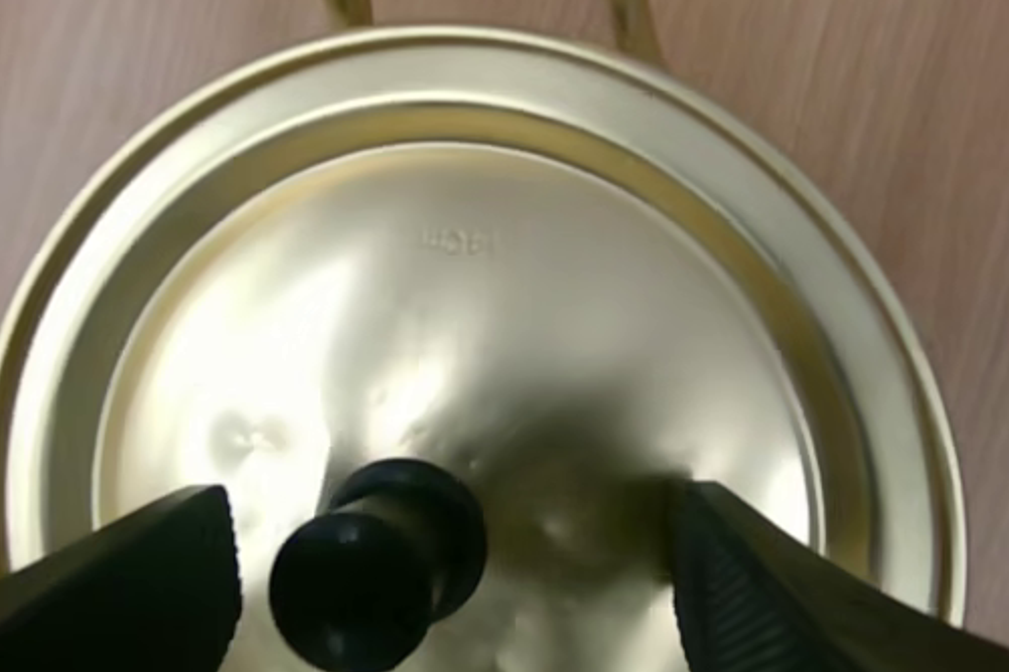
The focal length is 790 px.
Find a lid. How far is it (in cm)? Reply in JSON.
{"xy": [490, 256], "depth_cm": 13.3}
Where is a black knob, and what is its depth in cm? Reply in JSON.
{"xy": [387, 564], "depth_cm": 10.6}
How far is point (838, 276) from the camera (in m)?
0.119
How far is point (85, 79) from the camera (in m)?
0.225
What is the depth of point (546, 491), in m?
0.131
